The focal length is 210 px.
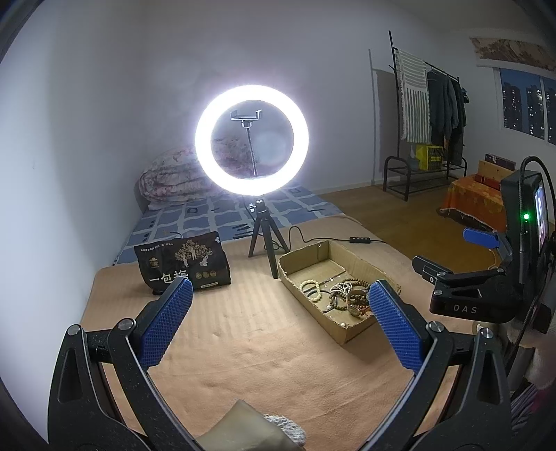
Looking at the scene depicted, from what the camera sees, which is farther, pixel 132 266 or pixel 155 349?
pixel 132 266

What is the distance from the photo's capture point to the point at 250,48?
4.334 ft

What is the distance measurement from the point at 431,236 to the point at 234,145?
4.682ft

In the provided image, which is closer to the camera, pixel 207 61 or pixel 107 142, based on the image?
pixel 107 142

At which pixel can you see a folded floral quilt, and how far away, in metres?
[174,180], 1.129 metres

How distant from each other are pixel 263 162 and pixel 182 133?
4.162ft

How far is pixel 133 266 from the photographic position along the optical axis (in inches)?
23.95

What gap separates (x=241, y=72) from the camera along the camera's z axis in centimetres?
139.0

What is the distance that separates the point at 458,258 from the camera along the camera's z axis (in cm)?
93.8

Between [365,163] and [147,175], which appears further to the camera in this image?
[365,163]

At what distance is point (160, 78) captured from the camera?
117.7 cm

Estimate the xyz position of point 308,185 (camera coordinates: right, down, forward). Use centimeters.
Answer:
(27.7, -31.8, 200.4)

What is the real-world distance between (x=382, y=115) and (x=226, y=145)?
179.4cm

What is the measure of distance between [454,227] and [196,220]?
1775 mm

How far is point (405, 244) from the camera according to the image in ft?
3.843

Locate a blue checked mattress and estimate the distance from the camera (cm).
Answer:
(215, 218), 96.2 cm

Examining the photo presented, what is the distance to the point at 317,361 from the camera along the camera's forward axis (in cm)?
31.8

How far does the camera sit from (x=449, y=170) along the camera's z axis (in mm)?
2324

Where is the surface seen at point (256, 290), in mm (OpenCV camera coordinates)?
(-56, 177, 513)
